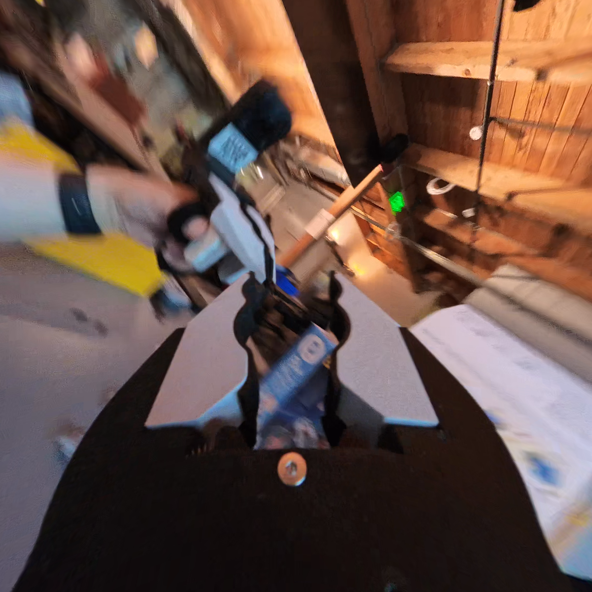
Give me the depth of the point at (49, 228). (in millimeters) It's about 222 millimeters away.
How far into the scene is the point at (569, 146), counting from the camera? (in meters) Roughly 2.233 meters from the viewpoint.
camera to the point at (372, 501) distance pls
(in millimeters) Around 46 millimeters.
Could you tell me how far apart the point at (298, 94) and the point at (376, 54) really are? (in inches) Approximately 94.3 inches.
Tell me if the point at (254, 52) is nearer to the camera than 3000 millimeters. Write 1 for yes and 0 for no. 0
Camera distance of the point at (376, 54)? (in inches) That's 105.2 inches.
